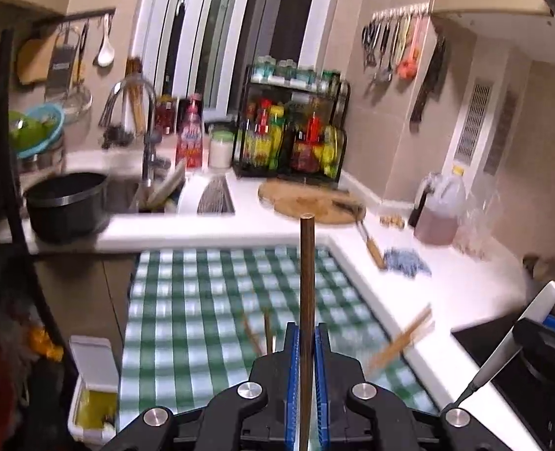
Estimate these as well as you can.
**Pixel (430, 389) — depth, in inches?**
About 15.8 inches

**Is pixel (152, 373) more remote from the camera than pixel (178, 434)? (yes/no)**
Yes

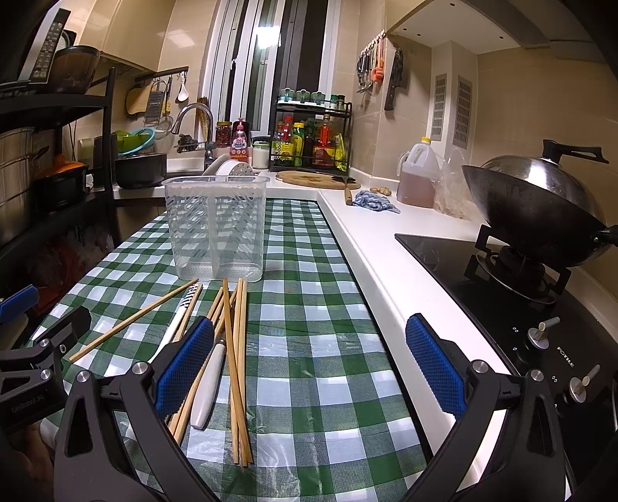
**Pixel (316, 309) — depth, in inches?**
About 12.3 inches

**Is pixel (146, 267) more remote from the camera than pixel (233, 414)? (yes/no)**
Yes

